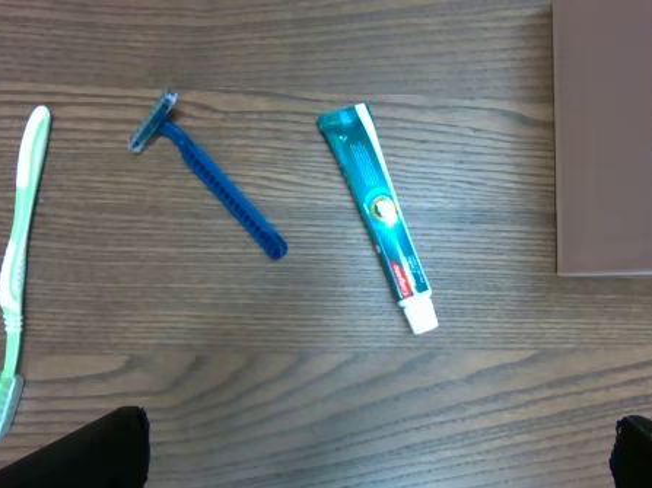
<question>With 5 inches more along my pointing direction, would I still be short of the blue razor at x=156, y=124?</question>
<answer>Yes.</answer>
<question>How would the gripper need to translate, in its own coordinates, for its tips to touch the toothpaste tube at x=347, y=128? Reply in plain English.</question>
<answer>Looks like 0.9 inches left, 0.7 inches up and 8.8 inches forward.</answer>
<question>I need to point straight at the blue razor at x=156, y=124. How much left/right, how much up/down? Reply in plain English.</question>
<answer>Go 5.2 inches left and 1.0 inches up.</answer>
